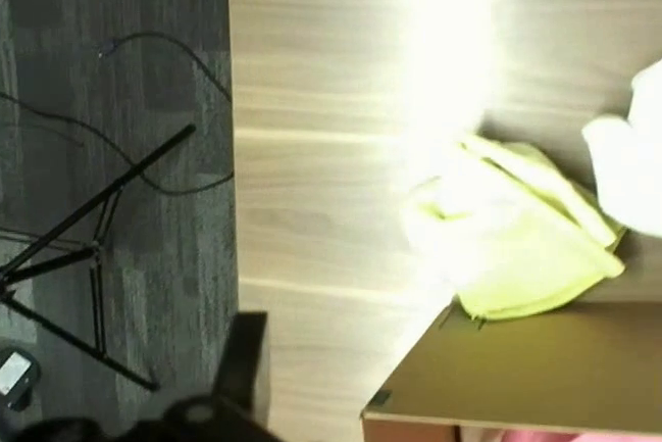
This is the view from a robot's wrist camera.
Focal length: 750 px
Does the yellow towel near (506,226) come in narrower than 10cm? Nope
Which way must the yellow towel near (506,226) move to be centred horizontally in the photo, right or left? Left
